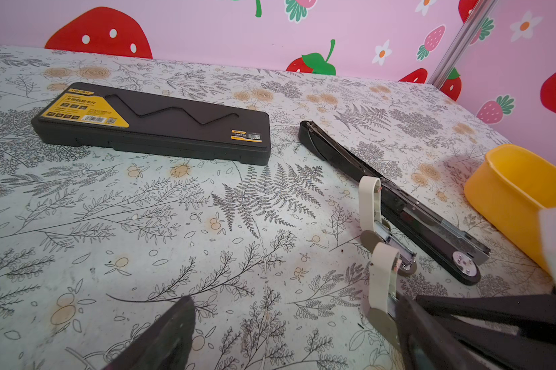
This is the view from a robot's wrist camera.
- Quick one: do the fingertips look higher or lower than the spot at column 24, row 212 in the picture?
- Lower
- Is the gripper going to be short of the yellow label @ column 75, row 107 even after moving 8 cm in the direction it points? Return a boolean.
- True
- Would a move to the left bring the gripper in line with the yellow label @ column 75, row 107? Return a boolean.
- True
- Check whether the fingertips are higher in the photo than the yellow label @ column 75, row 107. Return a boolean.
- False
